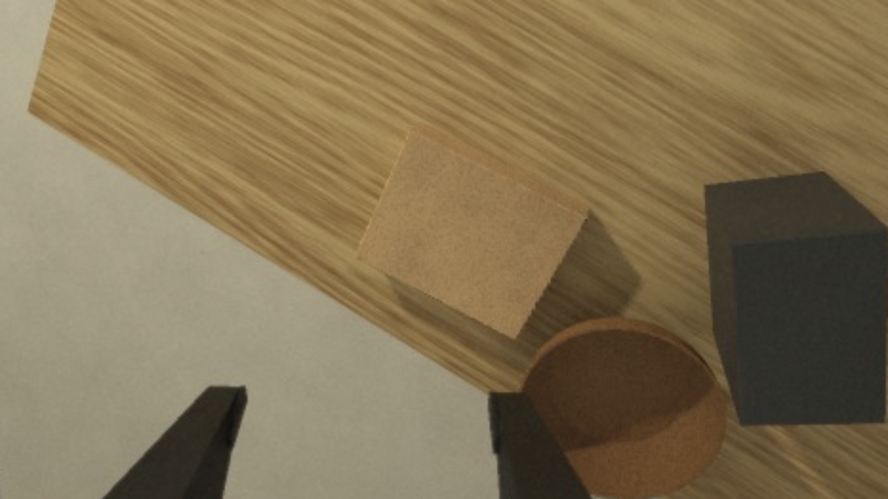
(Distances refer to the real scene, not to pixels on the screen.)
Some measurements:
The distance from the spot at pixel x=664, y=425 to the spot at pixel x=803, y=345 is 12.1 cm.
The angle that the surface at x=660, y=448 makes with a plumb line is 39°.
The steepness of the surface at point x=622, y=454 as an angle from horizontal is 50°.
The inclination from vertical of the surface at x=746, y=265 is 90°.
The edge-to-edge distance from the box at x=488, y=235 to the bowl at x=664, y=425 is 1.2 cm.
